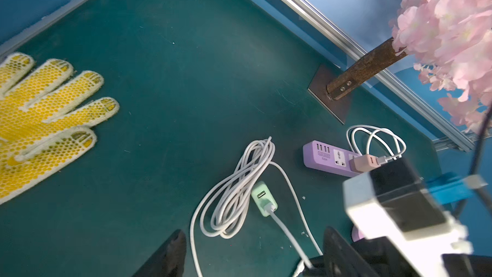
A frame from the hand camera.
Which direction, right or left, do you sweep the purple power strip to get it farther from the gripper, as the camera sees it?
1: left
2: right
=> 2
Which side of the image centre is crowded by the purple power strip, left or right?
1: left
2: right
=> 2
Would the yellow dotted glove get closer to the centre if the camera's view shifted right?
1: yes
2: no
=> 2
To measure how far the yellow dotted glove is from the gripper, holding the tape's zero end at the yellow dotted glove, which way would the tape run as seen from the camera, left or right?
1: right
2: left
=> 1
